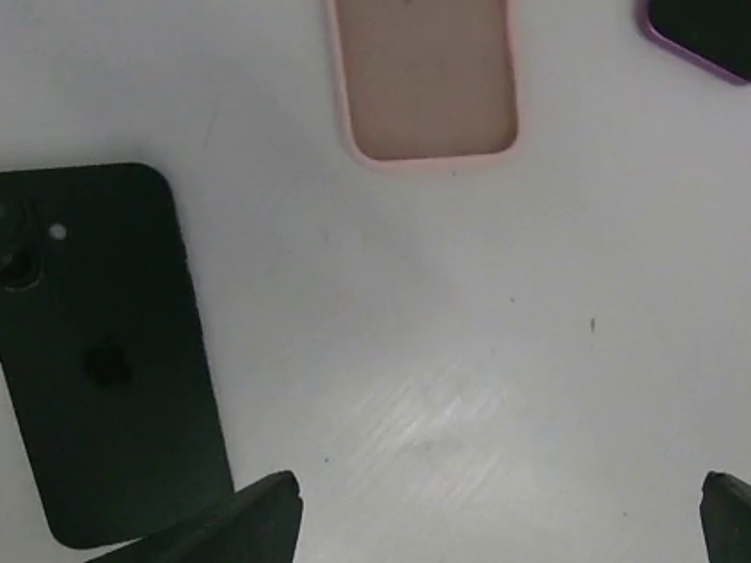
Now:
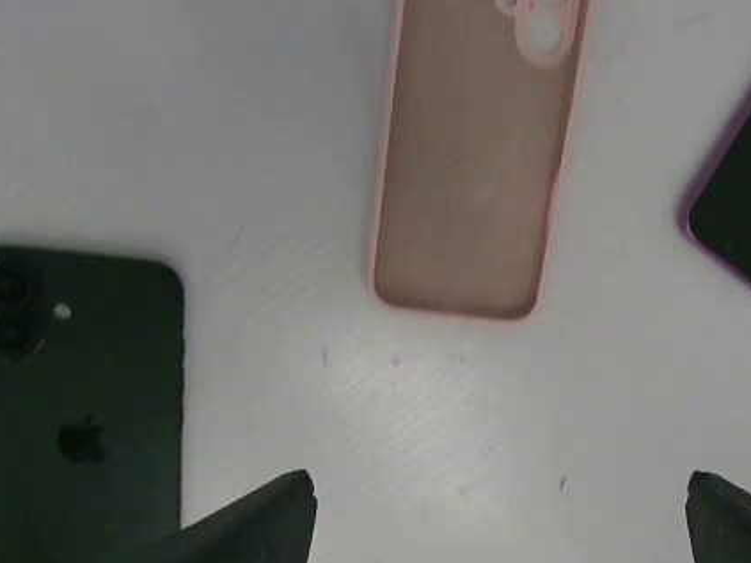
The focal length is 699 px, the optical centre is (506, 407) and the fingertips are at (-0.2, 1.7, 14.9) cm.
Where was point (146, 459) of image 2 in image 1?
[174, 370]
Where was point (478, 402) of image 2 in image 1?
[488, 250]
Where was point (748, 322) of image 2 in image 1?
[733, 114]
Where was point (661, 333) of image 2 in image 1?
[650, 142]
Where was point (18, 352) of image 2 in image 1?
[24, 281]
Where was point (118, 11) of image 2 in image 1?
out of view
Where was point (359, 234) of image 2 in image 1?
[328, 93]
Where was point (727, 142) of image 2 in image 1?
out of view
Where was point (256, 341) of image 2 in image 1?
[254, 227]
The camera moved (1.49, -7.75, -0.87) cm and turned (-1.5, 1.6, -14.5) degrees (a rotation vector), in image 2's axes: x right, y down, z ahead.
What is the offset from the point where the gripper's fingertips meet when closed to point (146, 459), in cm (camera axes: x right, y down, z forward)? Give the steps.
Same point in image 1: (174, 370)
Lens distortion: small
Corrected for the turn = (174, 370) rotated by (1.5, -1.6, 14.5) degrees = (171, 265)
Shift in y = 265 - 459 = -194 px
Pixels from centre = 265 - 407 = -142 px
Depth = (focal length * move down - pixels from centre * move ahead) / shift = (699 * (-7.75) - (-142) * (-0.87)) / (-194) = (-5417.25 - 123.54) / (-194) = -5540.79 / (-194) = 28.6 cm
Right of the camera ≈ -14.9 cm
Down from the camera ≈ 2.1 cm
Offset = (right, down, depth) - fingertips = (-14.9, 2.1, 28.6) - (-0.2, 1.7, 14.9) = (-14.7, 0.4, 13.7) cm
If I closed now, would that point be between the fingertips? no
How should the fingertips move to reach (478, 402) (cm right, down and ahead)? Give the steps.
Same point in image 1: (488, 250)
Lens distortion: small
Corrected for the turn = (488, 250) rotated by (1.5, -1.6, 14.5) degrees = (511, 229)
Shift in y = 229 - 402 = -173 px
Pixels from centre = 229 - 407 = -178 px
Depth = (focal length * move down - pixels from centre * move ahead) / shift = (699 * (-7.75) - (-178) * (-0.87)) / (-173) = (-5417.25 - 154.86) / (-173) = -5572.11 / (-173) = 32.2 cm
Right of the camera = (x - centre x) * depth / focal length = (478 - 506) * 32.2 / 699 = -1.3 cm
Down from the camera = (y - centre y) * depth / focal length = (402 - 407) * 32.2 / 699 = -0.2 cm
Offset = (right, down, depth) - fingertips = (-1.3, -0.2, 32.2) - (-0.2, 1.7, 14.9) = (-1.1, -1.9, 17.3) cm
If I closed now, would that point be between the fingertips? no
